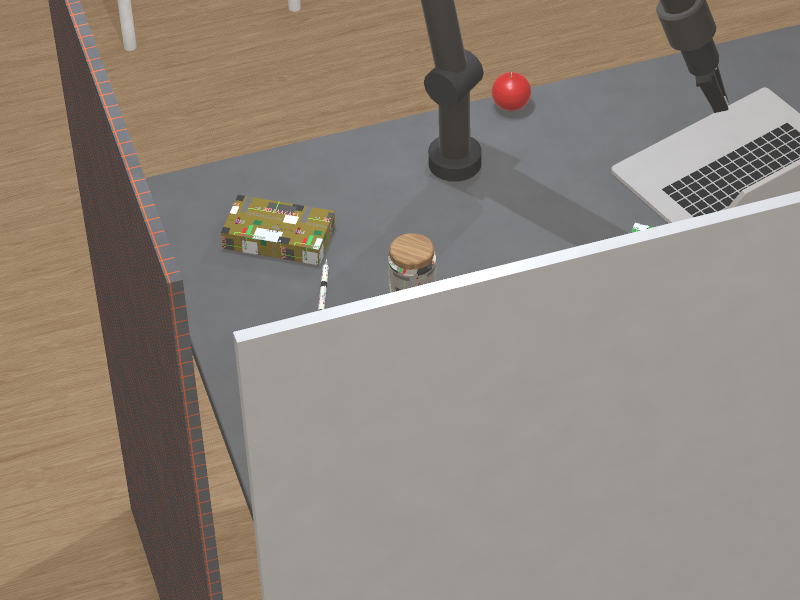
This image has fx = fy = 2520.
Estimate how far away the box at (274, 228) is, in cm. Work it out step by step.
Real span: about 16.7 cm
Opposite edges: (226, 221), (330, 238)
Apparent span = sqrt((330 - 226)^2 + (238 - 221)^2) = 105 px
Distance = focal length * real span / apparent span = 2520 * 16.7 / 105 = 400.8 cm
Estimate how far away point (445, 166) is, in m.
4.02
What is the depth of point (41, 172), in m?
5.28
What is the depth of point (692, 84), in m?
4.20
